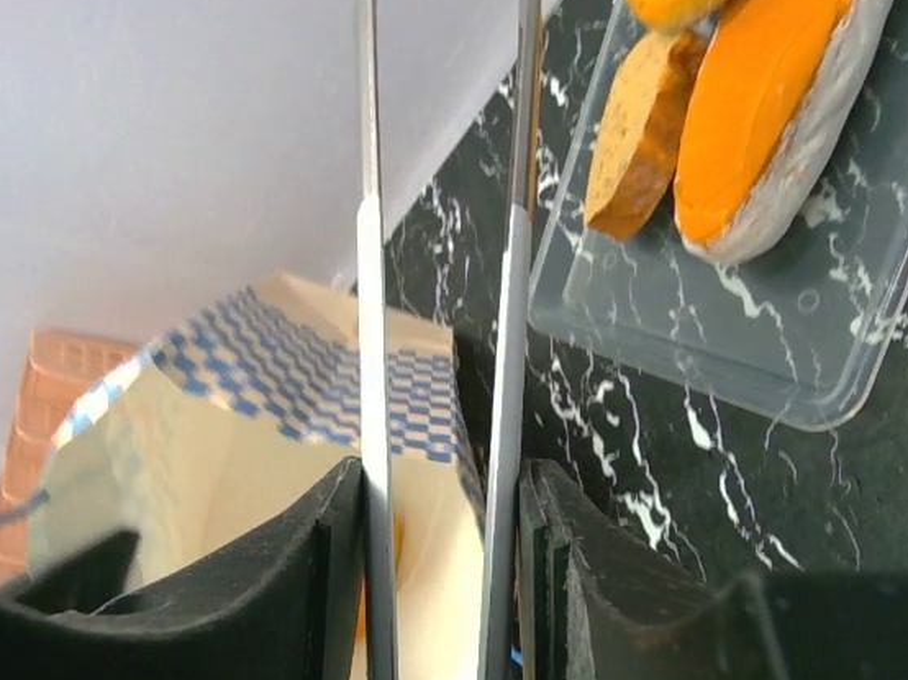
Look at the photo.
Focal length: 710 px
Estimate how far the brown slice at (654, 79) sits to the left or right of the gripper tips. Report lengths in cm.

About 10.4 cm right.

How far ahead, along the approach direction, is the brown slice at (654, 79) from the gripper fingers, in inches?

Approximately 11.2 in.

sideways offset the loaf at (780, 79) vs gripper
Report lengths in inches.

I'd say 5.8 in right.

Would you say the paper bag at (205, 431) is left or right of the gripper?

Left, that's it.

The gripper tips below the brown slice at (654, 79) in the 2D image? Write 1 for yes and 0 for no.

1.

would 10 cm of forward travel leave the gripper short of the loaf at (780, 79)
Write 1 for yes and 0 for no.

1

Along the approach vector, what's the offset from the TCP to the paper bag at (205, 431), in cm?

Approx. 14.4 cm.

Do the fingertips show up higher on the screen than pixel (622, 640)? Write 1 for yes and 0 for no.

1.

